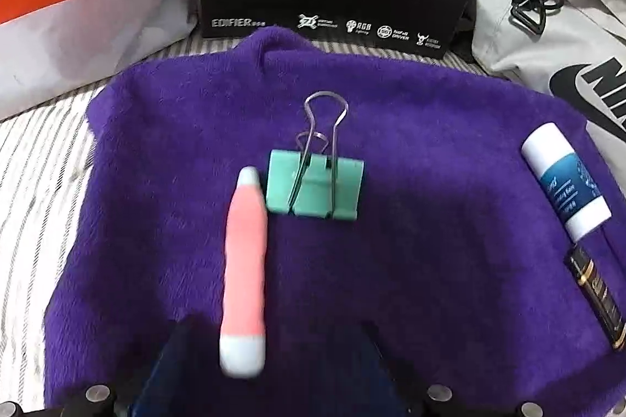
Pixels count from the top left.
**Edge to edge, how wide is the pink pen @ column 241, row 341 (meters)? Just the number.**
0.015

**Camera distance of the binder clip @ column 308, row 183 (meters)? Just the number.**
0.145

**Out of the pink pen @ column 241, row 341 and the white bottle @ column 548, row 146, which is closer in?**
pink pen

